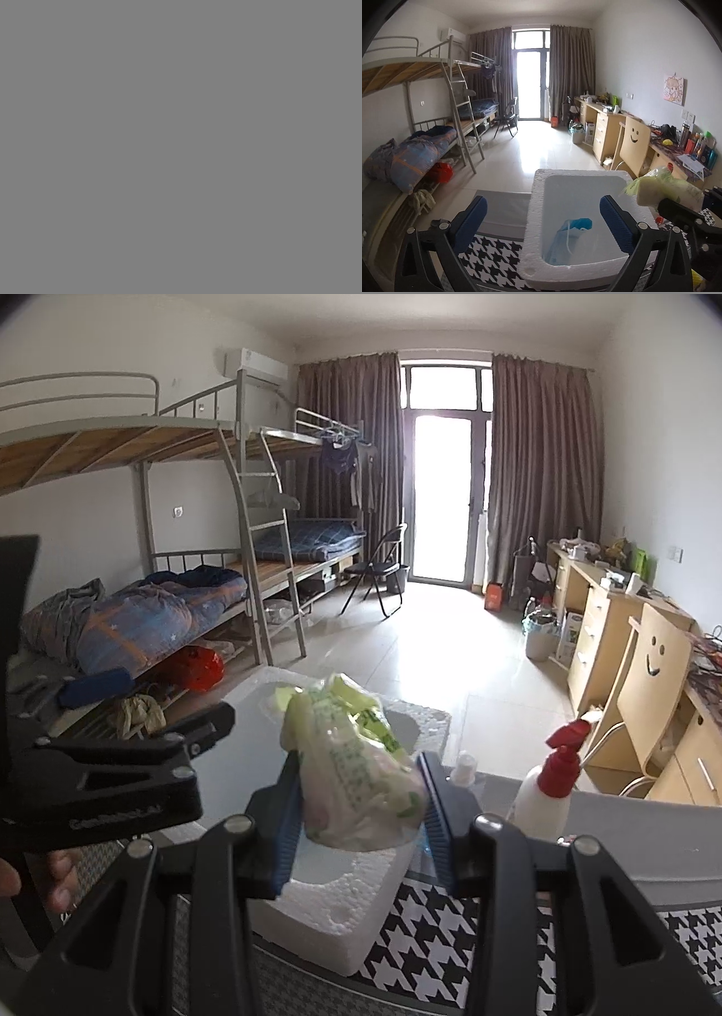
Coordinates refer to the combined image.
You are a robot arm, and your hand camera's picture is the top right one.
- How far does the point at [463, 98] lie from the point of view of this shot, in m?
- 1.485 m
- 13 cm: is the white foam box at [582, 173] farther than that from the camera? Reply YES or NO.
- YES
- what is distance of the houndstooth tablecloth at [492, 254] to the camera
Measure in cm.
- 23.0 cm
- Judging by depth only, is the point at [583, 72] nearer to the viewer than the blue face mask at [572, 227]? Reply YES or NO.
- NO
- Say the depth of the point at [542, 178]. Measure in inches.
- 8.4 in
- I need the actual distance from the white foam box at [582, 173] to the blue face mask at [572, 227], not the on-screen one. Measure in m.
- 0.090 m
